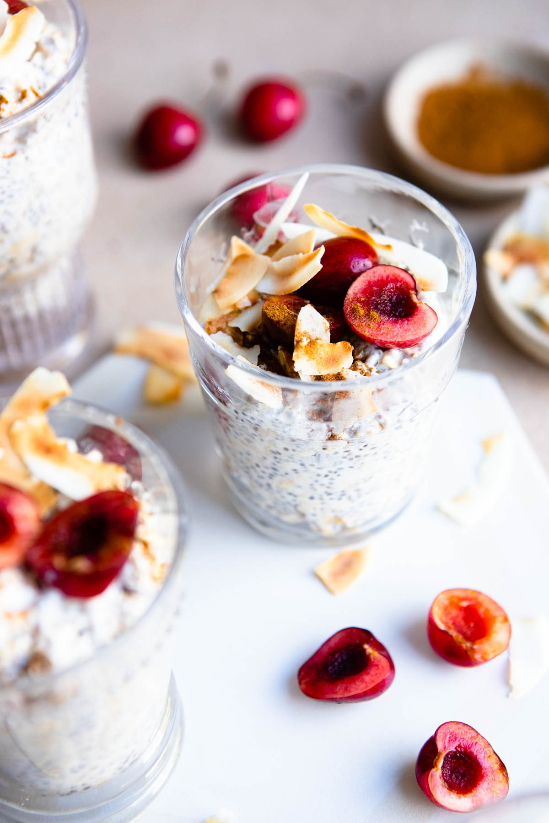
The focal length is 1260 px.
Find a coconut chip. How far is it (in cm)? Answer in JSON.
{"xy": [61, 461], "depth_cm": 27.9}
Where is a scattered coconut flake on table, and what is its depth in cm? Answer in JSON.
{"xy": [484, 483], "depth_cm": 37.6}
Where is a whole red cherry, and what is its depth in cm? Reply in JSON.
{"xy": [167, 136], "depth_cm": 48.9}
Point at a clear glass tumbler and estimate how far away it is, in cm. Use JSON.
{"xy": [336, 421], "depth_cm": 31.1}
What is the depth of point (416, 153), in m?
0.474
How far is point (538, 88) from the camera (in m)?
0.503
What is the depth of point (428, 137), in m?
0.488
